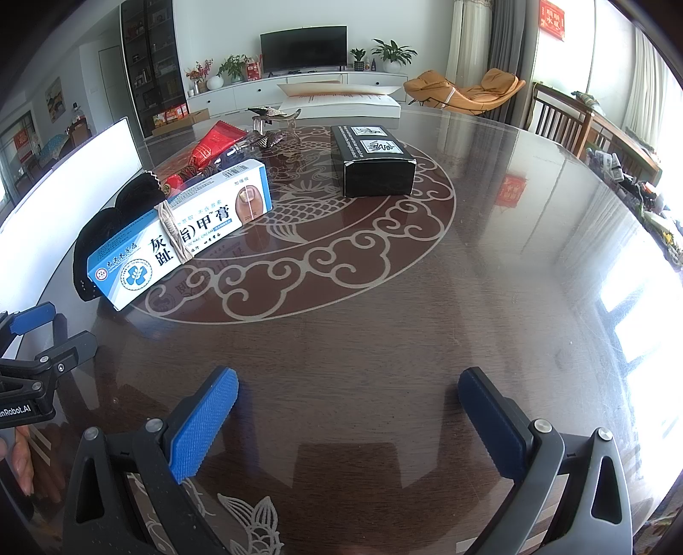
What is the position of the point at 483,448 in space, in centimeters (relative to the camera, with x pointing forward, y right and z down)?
(9.0, 6.2, 6.9)

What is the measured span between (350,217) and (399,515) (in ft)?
0.591

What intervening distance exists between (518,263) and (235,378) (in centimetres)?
19.0

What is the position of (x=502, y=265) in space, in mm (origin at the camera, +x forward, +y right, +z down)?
(157, 107, -19)

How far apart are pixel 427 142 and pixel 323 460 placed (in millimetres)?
351

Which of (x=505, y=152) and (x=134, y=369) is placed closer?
(x=134, y=369)

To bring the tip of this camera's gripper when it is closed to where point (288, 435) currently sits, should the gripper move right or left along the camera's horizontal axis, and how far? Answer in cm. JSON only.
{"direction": "left", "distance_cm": 2.5}

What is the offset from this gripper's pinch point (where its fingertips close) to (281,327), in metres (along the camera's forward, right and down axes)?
(0.001, -0.033, -0.019)

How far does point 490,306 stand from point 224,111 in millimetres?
3199

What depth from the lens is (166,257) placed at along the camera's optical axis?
0.470 feet

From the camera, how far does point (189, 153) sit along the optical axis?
27.0 centimetres

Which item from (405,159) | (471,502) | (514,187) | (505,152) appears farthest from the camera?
(505,152)

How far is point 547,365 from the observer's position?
0.112 metres

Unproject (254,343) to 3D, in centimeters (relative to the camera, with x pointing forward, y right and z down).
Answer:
(12.5, -4.6, 2.5)

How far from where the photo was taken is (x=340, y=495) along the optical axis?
0.082m

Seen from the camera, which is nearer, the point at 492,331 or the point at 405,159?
the point at 492,331

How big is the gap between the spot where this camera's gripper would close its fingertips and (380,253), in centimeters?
7.2

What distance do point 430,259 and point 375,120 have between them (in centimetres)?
31.6

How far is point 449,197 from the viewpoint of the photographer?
0.206m

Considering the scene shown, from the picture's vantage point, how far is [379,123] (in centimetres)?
33.9

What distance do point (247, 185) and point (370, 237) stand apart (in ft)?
0.302

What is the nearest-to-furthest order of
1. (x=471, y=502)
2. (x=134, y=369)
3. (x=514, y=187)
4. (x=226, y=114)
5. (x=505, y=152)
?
(x=471, y=502), (x=134, y=369), (x=514, y=187), (x=505, y=152), (x=226, y=114)

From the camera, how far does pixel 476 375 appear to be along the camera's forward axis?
0.314 feet

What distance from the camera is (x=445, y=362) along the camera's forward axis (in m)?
0.117

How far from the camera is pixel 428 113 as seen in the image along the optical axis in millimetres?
401

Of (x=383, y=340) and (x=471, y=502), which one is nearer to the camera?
(x=471, y=502)

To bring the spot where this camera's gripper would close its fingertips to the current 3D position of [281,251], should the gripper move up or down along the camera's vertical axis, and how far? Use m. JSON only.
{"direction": "up", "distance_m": 0.063}
